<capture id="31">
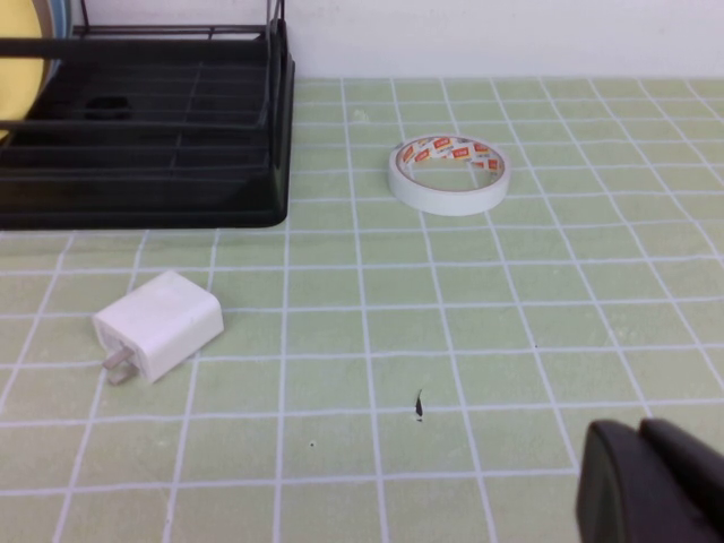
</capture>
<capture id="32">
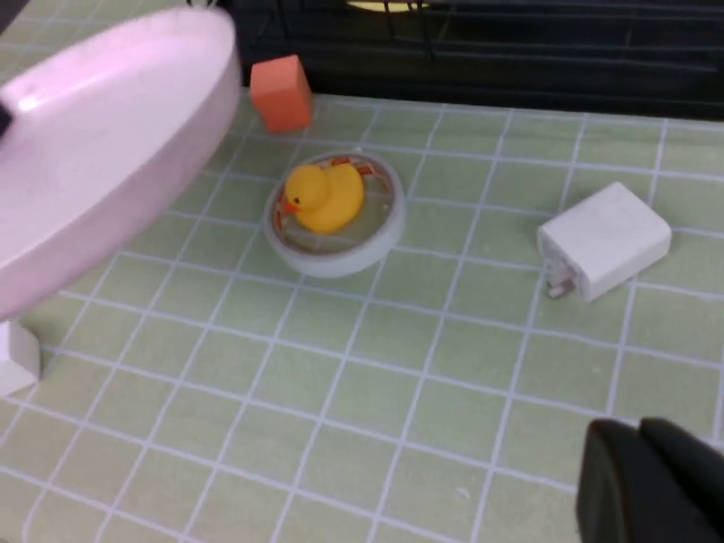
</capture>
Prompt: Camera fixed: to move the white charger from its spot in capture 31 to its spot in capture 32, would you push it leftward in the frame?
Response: no

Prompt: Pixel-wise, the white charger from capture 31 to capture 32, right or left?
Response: right

